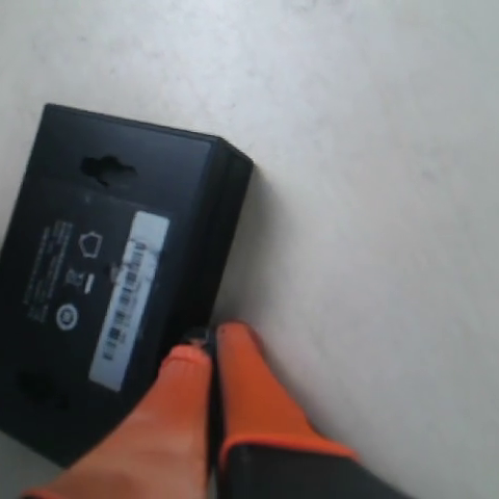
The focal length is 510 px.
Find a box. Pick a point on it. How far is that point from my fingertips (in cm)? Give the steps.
Where the fingertips would meet: pixel (216, 363), depth ≈ 12.0 cm
Box: pixel (106, 291), depth ≈ 11.2 cm
Ahead = object depth - fingertip depth = 11.2 - 12.0 = -0.8 cm
Right of the fingertips ≈ -2.4 cm
Down from the fingertips ≈ -1.8 cm
Straight-line distance = √(ahead² + right² + down²) = √((-0.8)² + (-2.4)² + (-1.8)²) = 3.1 cm
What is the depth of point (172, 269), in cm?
10.6
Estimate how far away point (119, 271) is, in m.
0.111
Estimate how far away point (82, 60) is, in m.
0.155
